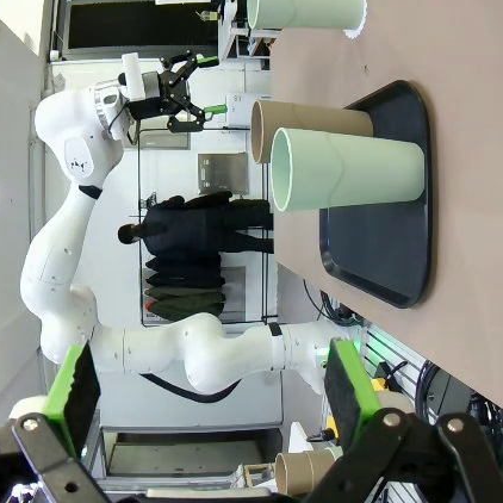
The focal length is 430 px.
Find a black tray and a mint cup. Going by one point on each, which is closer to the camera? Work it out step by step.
Black tray: at (373, 246), depth ≈ 55.4 cm
Mint cup: at (321, 169), depth ≈ 39.7 cm
Compare the depths: 39.7 < 55.4
Closer: mint cup
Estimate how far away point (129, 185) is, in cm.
449.7
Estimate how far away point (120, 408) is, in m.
4.534
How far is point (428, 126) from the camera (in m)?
0.402
